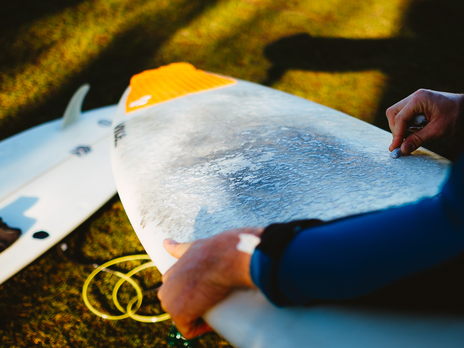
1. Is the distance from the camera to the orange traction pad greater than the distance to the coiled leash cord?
Yes
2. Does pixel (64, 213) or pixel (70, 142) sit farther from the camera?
pixel (70, 142)
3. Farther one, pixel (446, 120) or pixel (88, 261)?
pixel (88, 261)
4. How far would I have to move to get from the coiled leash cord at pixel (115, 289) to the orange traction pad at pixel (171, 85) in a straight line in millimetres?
463
